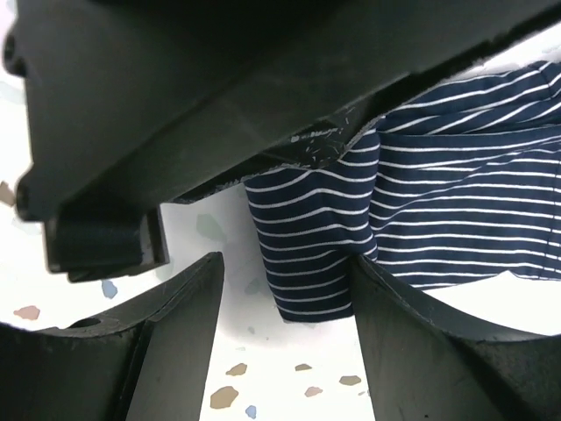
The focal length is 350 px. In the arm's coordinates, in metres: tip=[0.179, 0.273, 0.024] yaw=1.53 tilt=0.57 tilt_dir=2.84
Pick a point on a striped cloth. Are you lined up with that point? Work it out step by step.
Striped cloth: at (444, 195)
Where the gripper would land: (284, 257)
Error right in the picture ~ 0.073 m
Error up in the picture ~ 0.024 m
Picture right, in the arm's axes = (cos(yaw), sin(yaw)) = (cos(1.53), sin(1.53)) = (0.041, 0.999)
Picture up, in the arm's axes = (-sin(yaw), cos(yaw)) = (-0.999, 0.041)
Move = error right * picture right + error up * picture up = 0.073 * (0.041, 0.999) + 0.024 * (-0.999, 0.041) = (-0.021, 0.074) m
Target = tip + move = (0.179, 0.273) + (-0.021, 0.074) = (0.158, 0.347) m
Distance to move = sqrt((-0.021)**2 + 0.074**2) = 0.077 m
Lined up (within 0.02 m)? 0.077 >= 0.02, so no
